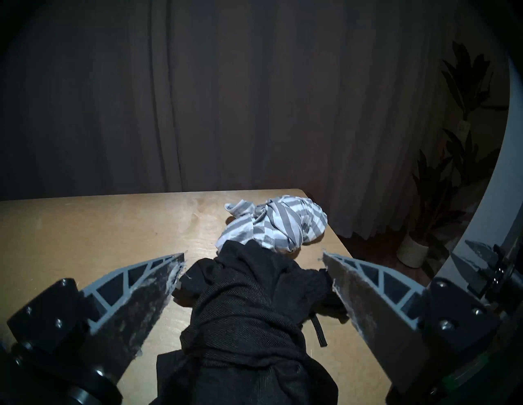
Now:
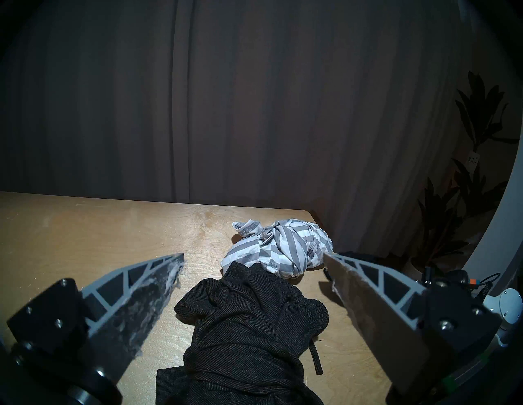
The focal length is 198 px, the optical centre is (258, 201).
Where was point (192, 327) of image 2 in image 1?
[190, 309]
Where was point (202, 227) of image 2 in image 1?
[195, 212]
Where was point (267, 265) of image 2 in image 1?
[262, 242]
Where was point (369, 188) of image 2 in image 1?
[362, 164]
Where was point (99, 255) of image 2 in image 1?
[93, 249]
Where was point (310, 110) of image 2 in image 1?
[296, 89]
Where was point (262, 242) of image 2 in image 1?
[255, 219]
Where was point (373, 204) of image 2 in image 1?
[367, 179]
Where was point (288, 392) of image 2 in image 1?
[289, 362]
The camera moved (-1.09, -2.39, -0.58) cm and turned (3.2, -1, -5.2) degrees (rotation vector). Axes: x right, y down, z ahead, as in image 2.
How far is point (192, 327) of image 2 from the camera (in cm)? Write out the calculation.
Match in image 1: (190, 309)
Lens distortion: too large to triangulate
Depth by eye ≈ 28.6 cm
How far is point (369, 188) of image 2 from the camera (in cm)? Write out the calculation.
Match in image 1: (362, 164)
Lens distortion: small
With the camera's turn undone = (362, 164) rotated by (-3.2, 1, 5.2) degrees = (368, 185)
Parallax in y = 185 - 188 = -3 px, too small to triangulate
Depth by eye ≈ 125.3 cm
